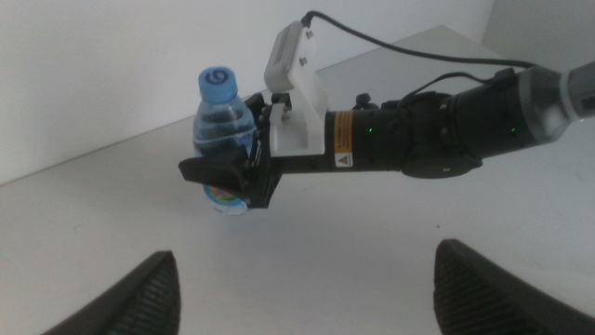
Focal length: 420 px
The bottle sits 0.27 m from the gripper's fingertips.
